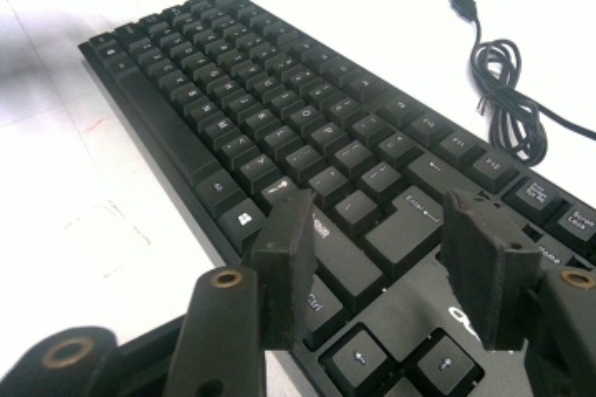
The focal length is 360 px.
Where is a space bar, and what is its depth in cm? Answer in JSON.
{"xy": [192, 159], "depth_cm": 17.5}
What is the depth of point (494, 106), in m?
0.214
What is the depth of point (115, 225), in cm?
17.5
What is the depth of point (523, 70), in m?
0.245
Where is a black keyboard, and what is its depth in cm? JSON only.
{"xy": [264, 119], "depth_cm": 18.7}
